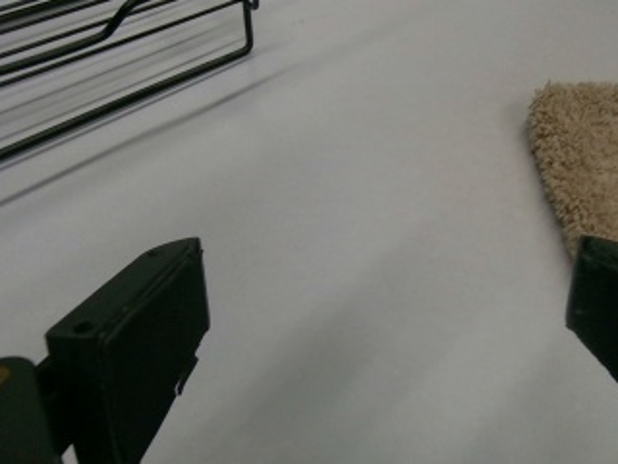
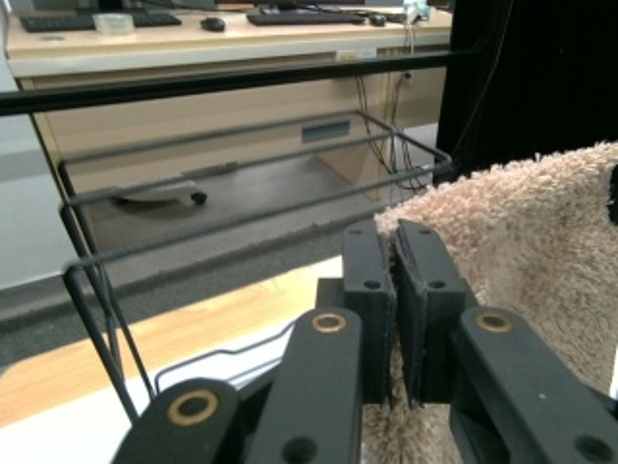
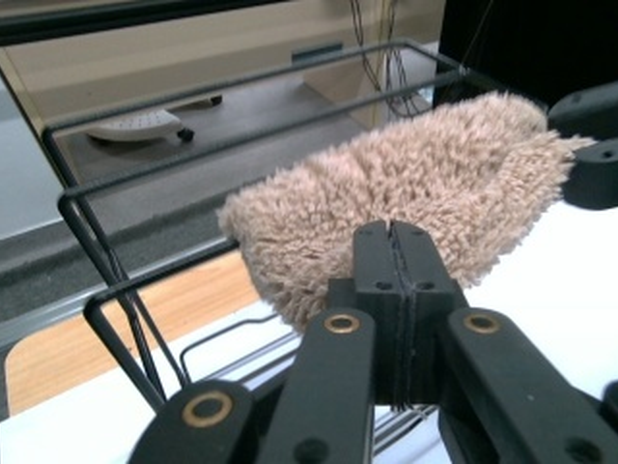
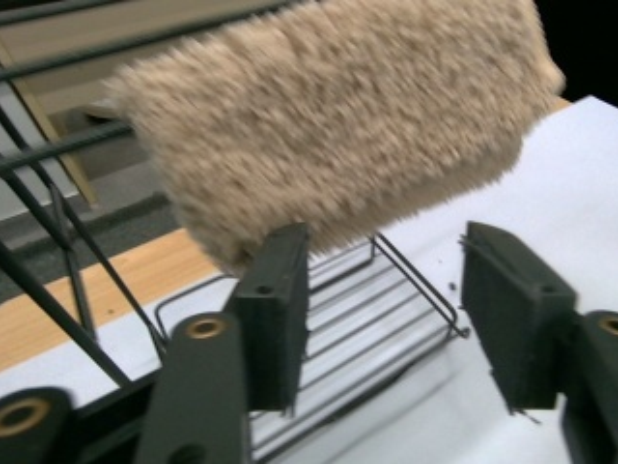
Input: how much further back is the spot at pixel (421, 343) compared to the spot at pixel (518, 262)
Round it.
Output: Estimated 11 in.
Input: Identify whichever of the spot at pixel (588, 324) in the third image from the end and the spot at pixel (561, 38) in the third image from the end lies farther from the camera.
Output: the spot at pixel (561, 38) in the third image from the end
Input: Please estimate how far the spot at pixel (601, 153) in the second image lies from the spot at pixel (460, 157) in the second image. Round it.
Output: Straight line: 59 in.
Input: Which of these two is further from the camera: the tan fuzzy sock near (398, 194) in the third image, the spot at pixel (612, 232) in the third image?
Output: The spot at pixel (612, 232) in the third image.
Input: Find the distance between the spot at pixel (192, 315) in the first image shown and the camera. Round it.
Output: Its depth is about 4 in.
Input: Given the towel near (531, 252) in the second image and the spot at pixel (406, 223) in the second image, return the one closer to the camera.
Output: The closer one is the spot at pixel (406, 223) in the second image.
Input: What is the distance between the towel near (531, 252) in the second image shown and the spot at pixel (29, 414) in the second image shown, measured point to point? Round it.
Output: roughly 19 in
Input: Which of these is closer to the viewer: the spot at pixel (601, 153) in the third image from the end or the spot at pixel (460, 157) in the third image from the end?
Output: Closer: the spot at pixel (601, 153) in the third image from the end
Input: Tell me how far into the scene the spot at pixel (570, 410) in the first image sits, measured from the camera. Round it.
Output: Estimated at 5 in.
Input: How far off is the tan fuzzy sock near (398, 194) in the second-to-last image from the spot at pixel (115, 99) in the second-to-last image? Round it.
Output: Looks like 52 in.
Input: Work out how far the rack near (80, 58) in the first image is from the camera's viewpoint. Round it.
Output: Roughly 10 in from the viewpoint.
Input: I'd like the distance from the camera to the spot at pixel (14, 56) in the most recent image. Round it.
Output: Looks like 44 in.
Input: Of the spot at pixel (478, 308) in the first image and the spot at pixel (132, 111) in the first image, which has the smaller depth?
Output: That would be the spot at pixel (478, 308) in the first image.
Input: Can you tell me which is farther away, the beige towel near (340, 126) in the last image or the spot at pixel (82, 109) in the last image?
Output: The spot at pixel (82, 109) in the last image is further.
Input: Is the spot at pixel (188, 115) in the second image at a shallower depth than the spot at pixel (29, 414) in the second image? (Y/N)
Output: N
